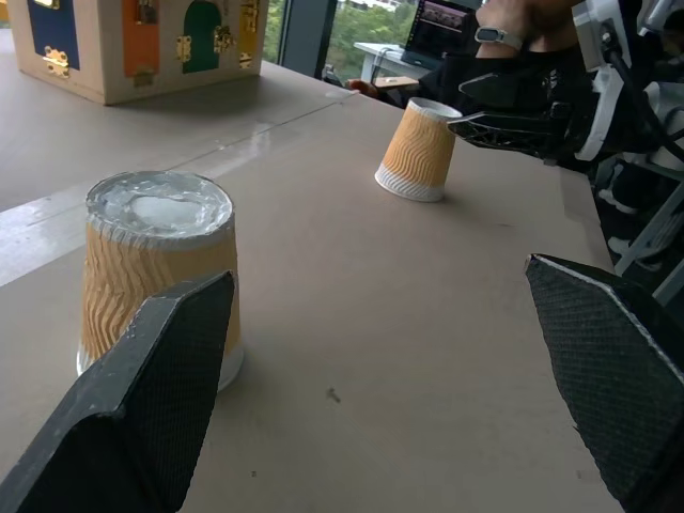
Taking depth into account, what's the distance between pixel 262,218 and pixel 110,298? Give it in centimetres. Roughly is fine. -> 18 centimeters
Taking depth into account, what's the distance between pixel 405,230 and pixel 181,34? Give it in centimetres. Roughly is fine. -> 34 centimeters
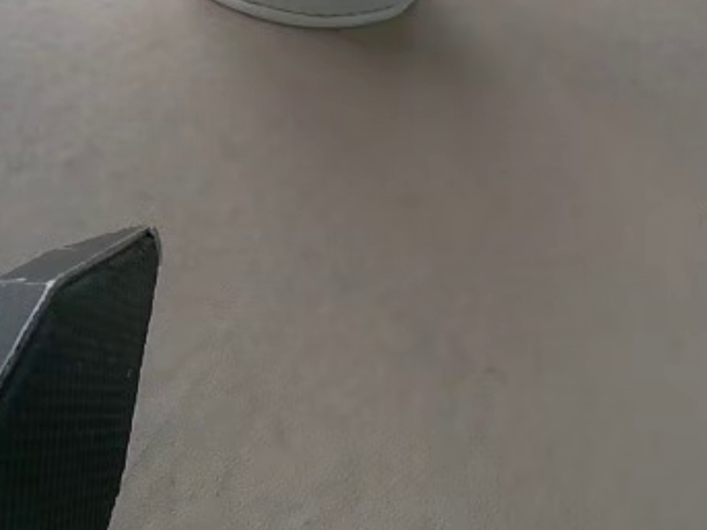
Taking depth into account, what's the distance between pixel 332,5 and pixel 477,287? Give it in centimetres. Roughly is fine. -> 8 centimeters
Taking depth into account, what's the distance between pixel 254,180 and pixel 557,56? Give it in centimetres. Roughly is fine. -> 10 centimeters
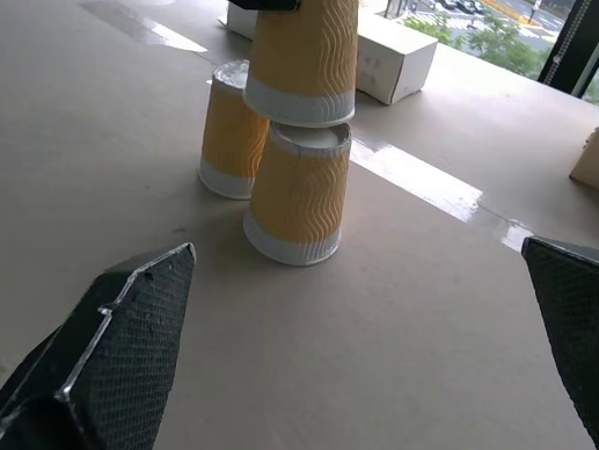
Taking depth into account, what's the distance between pixel 115,406 and pixel 306,4? Give it in centimetres. Roughly is fine. -> 22 centimeters
Taking depth into account, what's the distance between pixel 477,374 and pixel 318,122? Give it in centimetres. Roughly is fine. -> 17 centimeters
